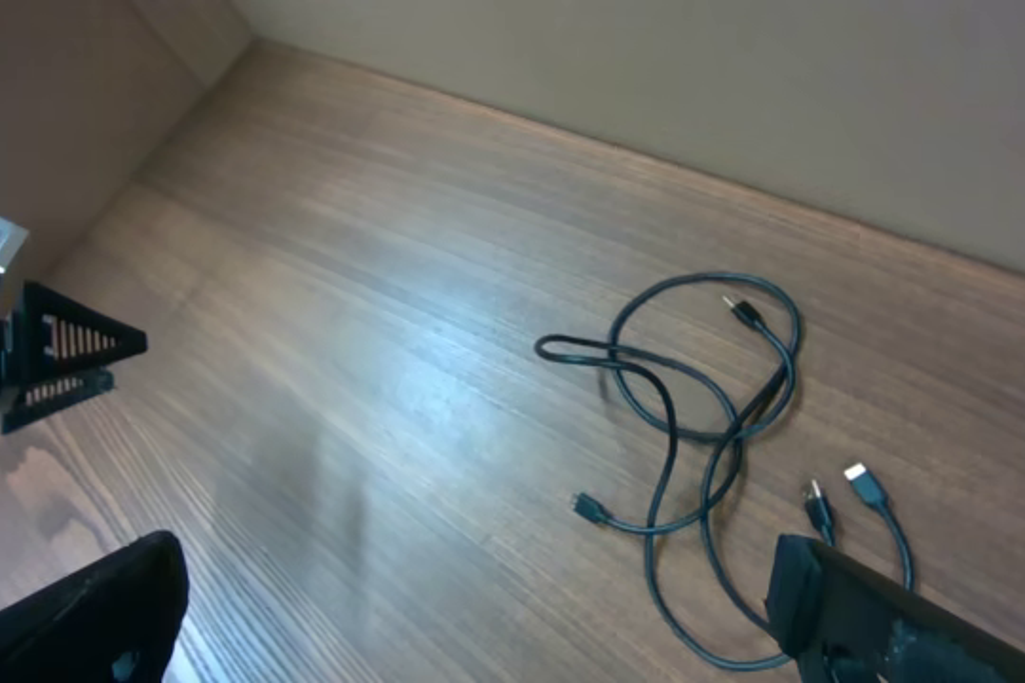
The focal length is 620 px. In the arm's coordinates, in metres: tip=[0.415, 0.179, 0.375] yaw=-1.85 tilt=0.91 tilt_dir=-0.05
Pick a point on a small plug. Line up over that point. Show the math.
Small plug: at (820, 515)
Going straight down, the gripper lands at: (644, 624)
Error right in the image ≈ 0.126 m
Error up in the image ≈ 0.067 m
Image right, in the arm's axes = (cos(yaw), sin(yaw)) = (cos(-1.85), sin(-1.85)) = (-0.276, -0.961)
Image up, in the arm's axes = (-sin(yaw), cos(yaw)) = (0.961, -0.276)
Move = error right * image right + error up * image up = 0.126 * (-0.276, -0.961) + 0.067 * (0.961, -0.276) = (0.030, -0.140) m
Goal = tip + move = (0.415, 0.179) + (0.030, -0.140) = (0.445, 0.039) m
Length of the move = sqrt(0.030^2 + (-0.140)^2) = 0.143 m
Lined up already (within 0.02 m)? 0.143 >= 0.02, so no
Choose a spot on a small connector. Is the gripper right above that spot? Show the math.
Small connector: at (589, 509)
Going straight down, the gripper lands at: (644, 624)
Error right in the image ≈ -0.032 m
Error up in the image ≈ 0.080 m
Image right, in the arm's axes = (cos(yaw), sin(yaw)) = (cos(-1.85), sin(-1.85)) = (-0.276, -0.961)
Image up, in the arm's axes = (-sin(yaw), cos(yaw)) = (0.961, -0.276)
Move = error right * image right + error up * image up = -0.032 * (-0.276, -0.961) + 0.080 * (0.961, -0.276) = (0.086, 0.009) m
Goal = tip + move = (0.415, 0.179) + (0.086, 0.009) = (0.501, 0.188) m
Length of the move = sqrt(0.086^2 + 0.009^2) = 0.086 m
Lined up (within 0.02 m)? 0.086 >= 0.02, so no
